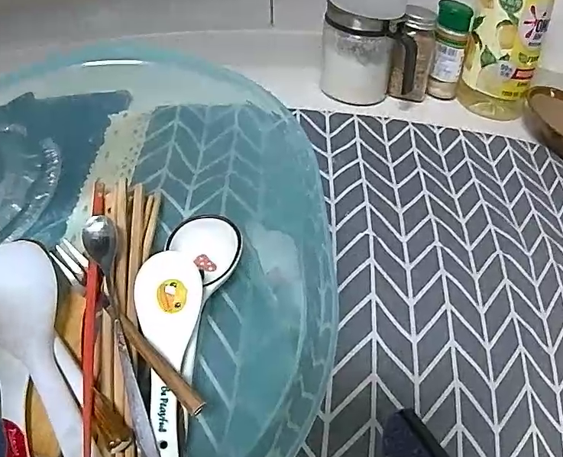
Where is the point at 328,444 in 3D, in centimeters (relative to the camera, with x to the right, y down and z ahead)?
(3.0, 11.7, 23.9)

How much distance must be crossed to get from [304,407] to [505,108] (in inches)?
18.21

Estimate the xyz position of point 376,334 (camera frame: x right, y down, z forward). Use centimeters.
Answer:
(6.2, 6.6, 29.0)

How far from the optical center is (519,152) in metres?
0.445

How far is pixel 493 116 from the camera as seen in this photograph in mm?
493

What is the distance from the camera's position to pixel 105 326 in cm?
24.7

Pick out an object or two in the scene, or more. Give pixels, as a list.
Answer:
- blue basin [260, 251]

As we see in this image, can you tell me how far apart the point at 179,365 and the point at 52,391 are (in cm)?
7.2

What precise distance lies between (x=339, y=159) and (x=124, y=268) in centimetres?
21.3

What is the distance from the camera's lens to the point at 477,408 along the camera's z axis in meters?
0.258

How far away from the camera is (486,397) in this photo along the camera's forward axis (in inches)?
10.37

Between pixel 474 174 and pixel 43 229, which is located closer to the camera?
pixel 43 229

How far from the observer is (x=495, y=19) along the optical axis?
1.361 ft

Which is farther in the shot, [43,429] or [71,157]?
[71,157]

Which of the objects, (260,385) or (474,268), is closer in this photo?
(260,385)

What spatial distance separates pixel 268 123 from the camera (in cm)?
27.3

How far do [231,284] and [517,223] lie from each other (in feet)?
0.840

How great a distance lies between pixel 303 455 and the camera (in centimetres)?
23.3
